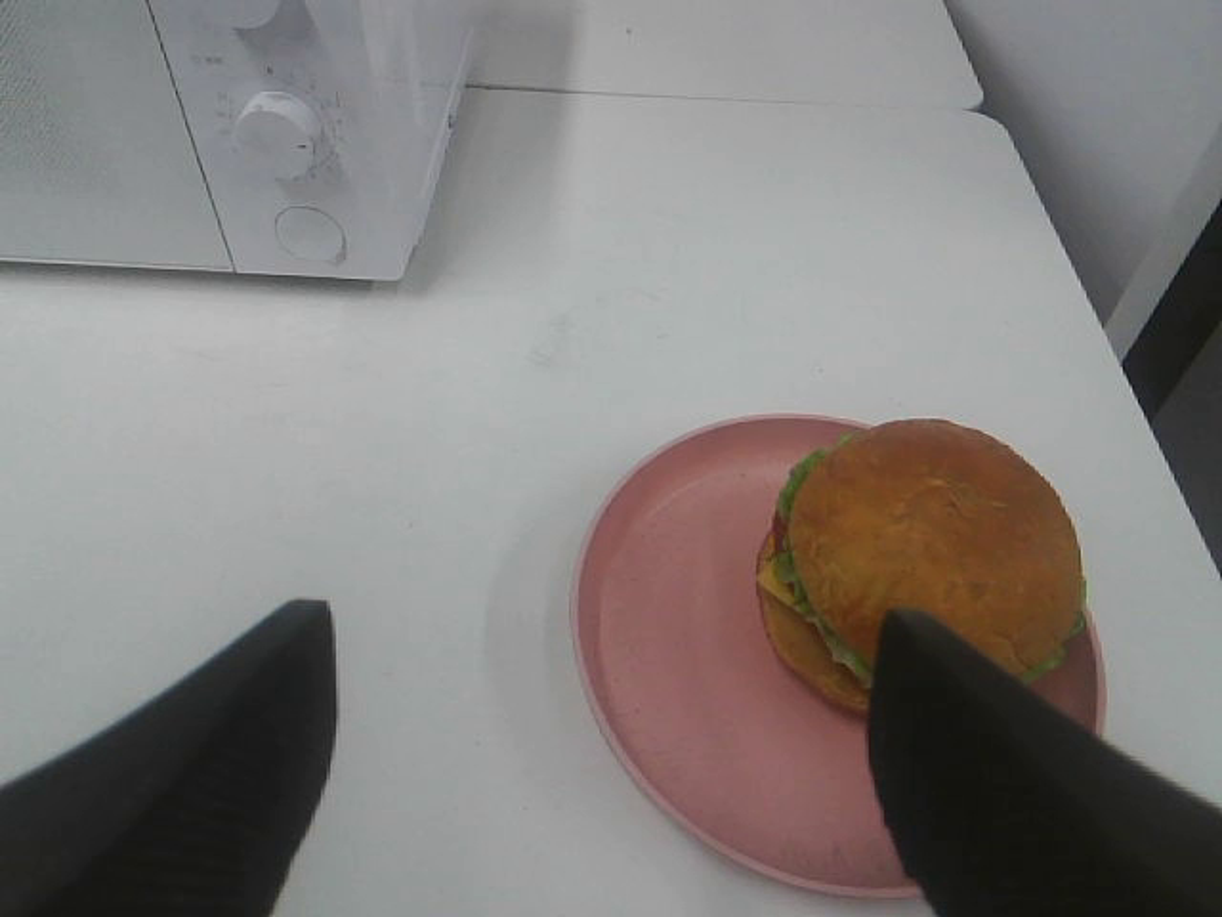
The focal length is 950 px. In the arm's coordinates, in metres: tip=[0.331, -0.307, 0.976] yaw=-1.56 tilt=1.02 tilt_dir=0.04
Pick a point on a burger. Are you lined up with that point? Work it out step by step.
Burger: at (936, 537)
Spot straight below the gripper: below the image
Offset right in the image ≈ 0.102 m
Offset up in the image ≈ 0.111 m
Image right, in the arm's axes = (cos(yaw), sin(yaw)) = (cos(-1.56), sin(-1.56)) = (0.011, -1.000)
Image up, in the arm's axes = (-sin(yaw), cos(yaw)) = (1.000, 0.011)
Move = offset right × image right + offset up × image up = 0.102 × (0.011, -1.000) + 0.111 × (1.000, 0.011) = (0.112, -0.101) m
Goal = tip + move = (0.331, -0.307) + (0.112, -0.101) = (0.443, -0.408) m
Length of the move = √(0.112² + (-0.101)²) = 0.151 m
Lined up (within 0.02 m)? 0.151 ≥ 0.02, so no
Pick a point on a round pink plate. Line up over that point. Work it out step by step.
Round pink plate: at (671, 648)
Spot straight below the gripper: below the image
Offset right in the image ≈ 0.017 m
Offset up in the image ≈ 0.114 m
Image right, in the arm's axes = (cos(yaw), sin(yaw)) = (cos(-1.56), sin(-1.56)) = (0.011, -1.000)
Image up, in the arm's axes = (-sin(yaw), cos(yaw)) = (1.000, 0.011)
Move = offset right × image right + offset up × image up = 0.017 × (0.011, -1.000) + 0.114 × (1.000, 0.011) = (0.114, -0.016) m
Goal = tip + move = (0.331, -0.307) + (0.114, -0.016) = (0.445, -0.323) m
Length of the move = √(0.114² + (-0.016)²) = 0.115 m
Lined up to begin with (within 0.02 m)? 0.115 ≥ 0.02, so no
